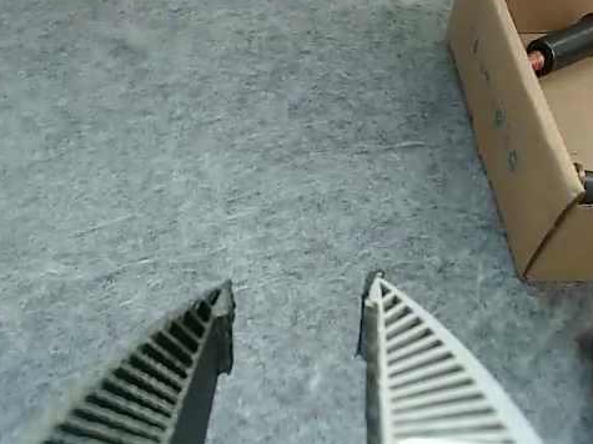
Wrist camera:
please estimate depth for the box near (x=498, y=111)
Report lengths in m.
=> Maybe 0.231 metres.
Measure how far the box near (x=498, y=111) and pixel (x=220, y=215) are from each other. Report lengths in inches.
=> Straight line: 4.8 inches.
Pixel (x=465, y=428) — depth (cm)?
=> Around 8.5 centimetres.
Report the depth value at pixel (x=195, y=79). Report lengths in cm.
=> Close to 29.0 centimetres.
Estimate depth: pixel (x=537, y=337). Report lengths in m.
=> I'd estimate 0.202 metres.
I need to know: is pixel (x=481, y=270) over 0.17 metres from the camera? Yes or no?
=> yes
